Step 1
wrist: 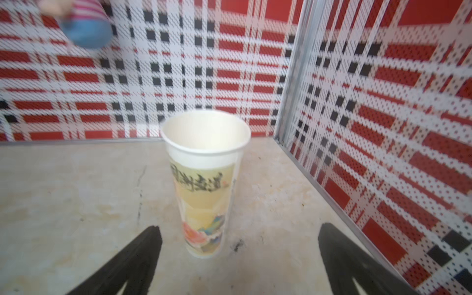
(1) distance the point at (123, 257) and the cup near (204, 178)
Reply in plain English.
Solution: Close to 8.1 cm.
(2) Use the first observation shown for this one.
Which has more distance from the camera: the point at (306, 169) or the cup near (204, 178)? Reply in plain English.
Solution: Looks like the point at (306, 169).
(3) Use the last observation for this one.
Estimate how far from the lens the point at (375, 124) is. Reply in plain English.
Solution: About 32.0 cm.
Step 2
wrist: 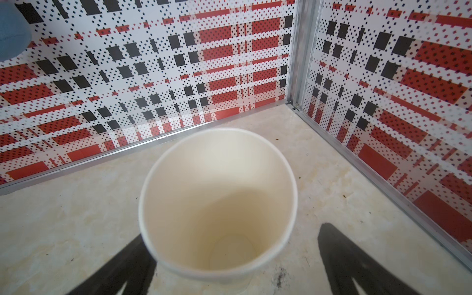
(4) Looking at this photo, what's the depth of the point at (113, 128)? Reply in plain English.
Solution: 40.5 cm or so.
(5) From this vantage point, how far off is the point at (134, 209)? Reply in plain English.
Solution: I'd estimate 28.1 cm.
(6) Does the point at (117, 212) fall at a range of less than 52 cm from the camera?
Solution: yes
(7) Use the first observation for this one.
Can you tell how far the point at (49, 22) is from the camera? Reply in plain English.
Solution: Roughly 34.6 cm.
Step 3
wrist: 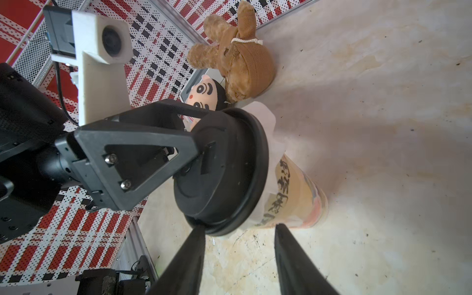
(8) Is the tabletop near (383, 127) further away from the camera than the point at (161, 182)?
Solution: yes
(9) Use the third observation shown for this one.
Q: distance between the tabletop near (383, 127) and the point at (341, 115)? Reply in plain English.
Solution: Around 5.4 cm.
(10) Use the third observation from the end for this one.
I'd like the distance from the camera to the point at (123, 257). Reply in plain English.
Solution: Estimated at 6.9 cm.
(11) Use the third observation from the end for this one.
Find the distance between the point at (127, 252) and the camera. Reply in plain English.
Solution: Its depth is about 7.2 cm.
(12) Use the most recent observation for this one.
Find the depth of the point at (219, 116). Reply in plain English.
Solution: I'd say 11.7 cm.
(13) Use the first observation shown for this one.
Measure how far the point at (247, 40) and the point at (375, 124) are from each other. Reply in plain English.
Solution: I get 36.2 cm.
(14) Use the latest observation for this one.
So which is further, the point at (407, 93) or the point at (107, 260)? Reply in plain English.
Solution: The point at (107, 260) is more distant.
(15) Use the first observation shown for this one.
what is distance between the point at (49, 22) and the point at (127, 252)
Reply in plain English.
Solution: approx 52.6 cm
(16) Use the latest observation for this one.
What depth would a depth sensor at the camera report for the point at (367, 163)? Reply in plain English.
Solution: It's roughly 20.7 cm from the lens.
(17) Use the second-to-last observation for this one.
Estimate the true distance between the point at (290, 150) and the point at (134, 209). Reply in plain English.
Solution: Best guess: 30.7 cm.
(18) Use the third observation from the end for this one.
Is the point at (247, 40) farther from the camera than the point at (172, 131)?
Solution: yes
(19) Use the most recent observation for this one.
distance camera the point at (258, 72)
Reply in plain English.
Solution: 34.7 cm, roughly.
